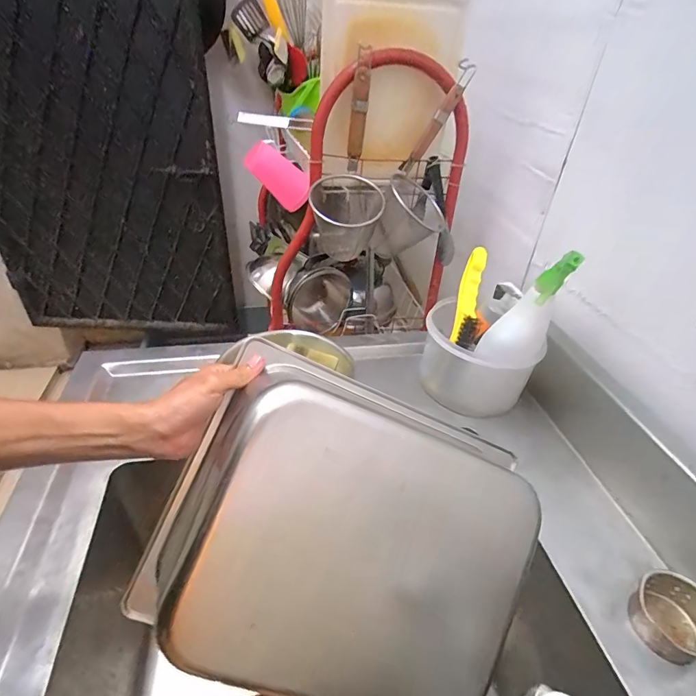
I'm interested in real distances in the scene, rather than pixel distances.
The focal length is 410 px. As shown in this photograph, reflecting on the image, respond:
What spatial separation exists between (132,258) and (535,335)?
1.720 metres

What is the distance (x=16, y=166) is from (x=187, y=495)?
1.781 m

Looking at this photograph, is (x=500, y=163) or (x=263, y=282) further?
(x=263, y=282)

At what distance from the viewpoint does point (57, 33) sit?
1.392 metres

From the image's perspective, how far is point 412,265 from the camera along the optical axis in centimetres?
119.0

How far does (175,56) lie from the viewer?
1.395 metres

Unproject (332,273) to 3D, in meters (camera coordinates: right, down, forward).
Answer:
(-0.040, -0.190, 1.044)

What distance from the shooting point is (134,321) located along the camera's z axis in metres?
1.874

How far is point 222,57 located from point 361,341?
1.516 metres

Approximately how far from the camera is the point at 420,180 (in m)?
0.857

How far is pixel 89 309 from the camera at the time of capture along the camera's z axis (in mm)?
1825

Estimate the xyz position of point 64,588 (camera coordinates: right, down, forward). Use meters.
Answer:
(-0.282, 0.239, 0.411)

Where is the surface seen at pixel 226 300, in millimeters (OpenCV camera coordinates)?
(-536, -210, 1823)

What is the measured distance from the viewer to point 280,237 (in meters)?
1.321

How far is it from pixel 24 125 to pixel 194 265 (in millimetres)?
737

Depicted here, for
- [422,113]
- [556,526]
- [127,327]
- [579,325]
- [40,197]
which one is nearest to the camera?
[556,526]

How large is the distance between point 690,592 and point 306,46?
1352 mm

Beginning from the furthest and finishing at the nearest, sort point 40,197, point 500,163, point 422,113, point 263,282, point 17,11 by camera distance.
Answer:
1. point 40,197
2. point 17,11
3. point 263,282
4. point 500,163
5. point 422,113

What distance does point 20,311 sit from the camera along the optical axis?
1.874m

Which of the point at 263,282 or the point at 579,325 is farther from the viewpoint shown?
the point at 263,282

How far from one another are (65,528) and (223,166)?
177.4 cm

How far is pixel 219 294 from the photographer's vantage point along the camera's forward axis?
1.811 metres

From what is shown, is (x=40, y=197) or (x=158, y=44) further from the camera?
(x=40, y=197)
